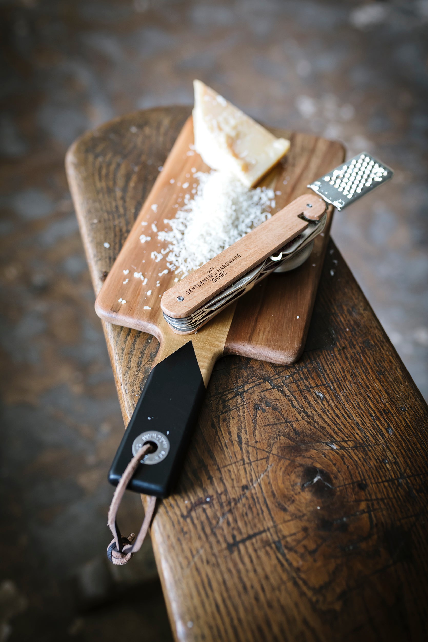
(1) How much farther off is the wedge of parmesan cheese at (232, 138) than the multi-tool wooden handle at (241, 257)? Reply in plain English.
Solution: The wedge of parmesan cheese at (232, 138) is 4.0 inches farther back.
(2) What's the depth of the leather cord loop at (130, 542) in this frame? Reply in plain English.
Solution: Maybe 13.4 inches.
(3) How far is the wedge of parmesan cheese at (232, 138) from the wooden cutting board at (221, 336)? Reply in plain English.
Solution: Best guess: 7.2 inches.
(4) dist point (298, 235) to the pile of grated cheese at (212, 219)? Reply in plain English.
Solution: Roughly 2.6 inches.
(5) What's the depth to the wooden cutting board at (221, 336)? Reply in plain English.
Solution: Depth: 14.6 inches.
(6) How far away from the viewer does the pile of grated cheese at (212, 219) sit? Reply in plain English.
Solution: Somewhere near 16.3 inches.
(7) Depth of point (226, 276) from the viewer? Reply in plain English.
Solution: Close to 13.9 inches.
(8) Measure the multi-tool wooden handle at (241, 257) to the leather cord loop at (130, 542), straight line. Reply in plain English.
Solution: 7.3 inches or so.
